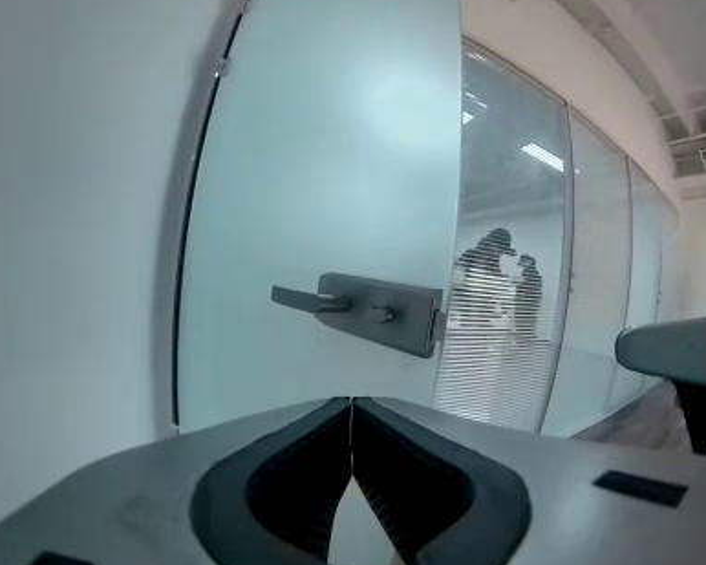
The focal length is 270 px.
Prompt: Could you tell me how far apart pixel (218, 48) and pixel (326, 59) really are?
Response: 73 cm

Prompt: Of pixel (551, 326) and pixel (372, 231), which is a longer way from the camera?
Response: Pixel (551, 326)

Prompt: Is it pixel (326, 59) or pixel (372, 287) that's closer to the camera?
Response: Pixel (372, 287)

